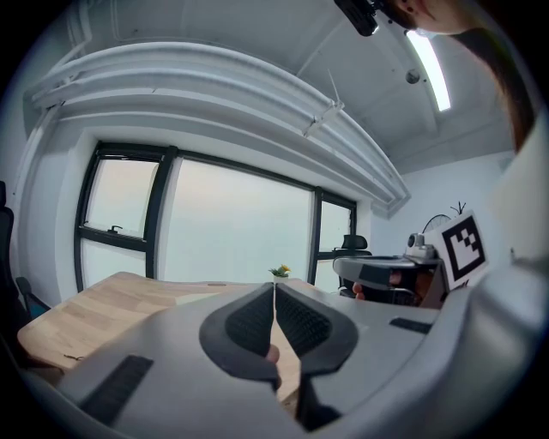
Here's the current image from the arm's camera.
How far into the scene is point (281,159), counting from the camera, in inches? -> 43.9
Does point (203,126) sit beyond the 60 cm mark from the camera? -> Yes
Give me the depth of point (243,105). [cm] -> 79.6
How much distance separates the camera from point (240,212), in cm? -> 127.0
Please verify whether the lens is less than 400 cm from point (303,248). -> Yes
